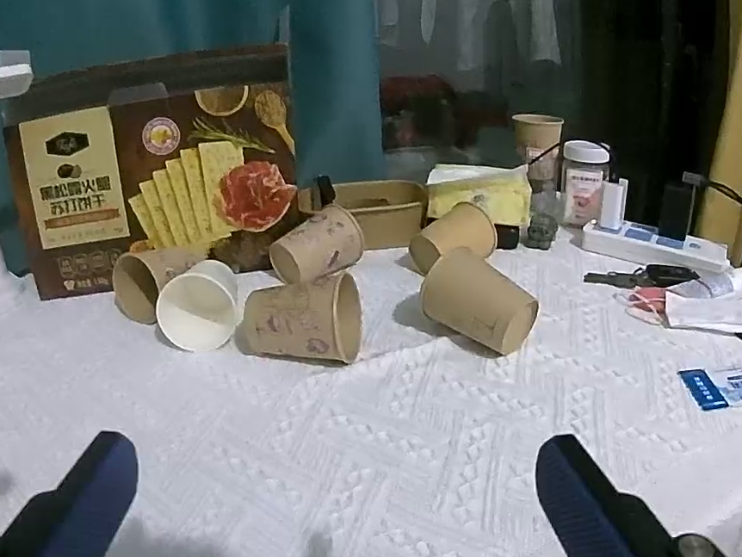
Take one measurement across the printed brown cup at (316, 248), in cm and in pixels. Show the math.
Real size ≈ 10.3 cm
Endpoints: (276, 272), (358, 224)
Size in pixels = √((358 - 276)² + (272 - 224)²) = 95 px
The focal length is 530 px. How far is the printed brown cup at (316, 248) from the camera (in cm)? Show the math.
Depth = focal length · real size / size in pixels = 530 · 10.3 / 95 = 57.5 cm
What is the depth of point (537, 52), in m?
1.29
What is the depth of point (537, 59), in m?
1.30
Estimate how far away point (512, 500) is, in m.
0.29
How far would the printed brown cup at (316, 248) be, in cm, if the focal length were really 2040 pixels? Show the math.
Depth = focal length · real size / size in pixels = 2040 · 10.3 / 95 = 221.2 cm
